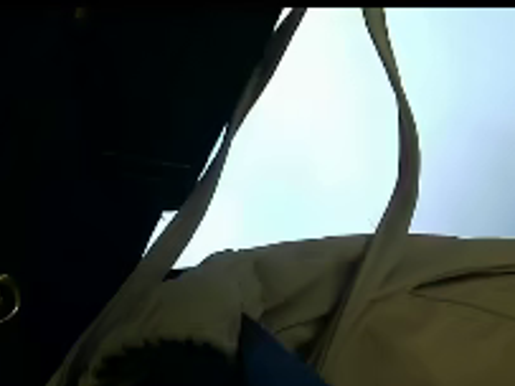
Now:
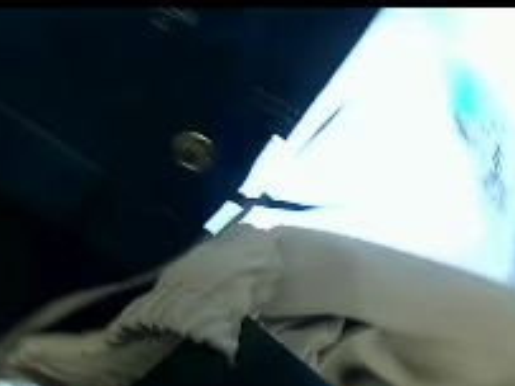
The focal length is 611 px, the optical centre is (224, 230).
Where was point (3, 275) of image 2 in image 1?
out of view
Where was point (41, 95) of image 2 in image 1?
out of view
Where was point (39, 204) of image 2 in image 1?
out of view
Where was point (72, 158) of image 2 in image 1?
out of view
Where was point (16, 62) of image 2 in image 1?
out of view
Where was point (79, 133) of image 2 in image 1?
out of view
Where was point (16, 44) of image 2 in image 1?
out of view
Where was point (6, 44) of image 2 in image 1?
out of view
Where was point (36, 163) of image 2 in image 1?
out of view
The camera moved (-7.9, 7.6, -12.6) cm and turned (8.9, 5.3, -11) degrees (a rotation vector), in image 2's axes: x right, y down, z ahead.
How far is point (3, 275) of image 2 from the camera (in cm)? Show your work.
In image 1: out of view, so can't triangulate
Depth by eye ≈ 29.5 cm
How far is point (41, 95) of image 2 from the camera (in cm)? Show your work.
In image 1: out of view, so can't triangulate
Depth by eye ≈ 28.6 cm
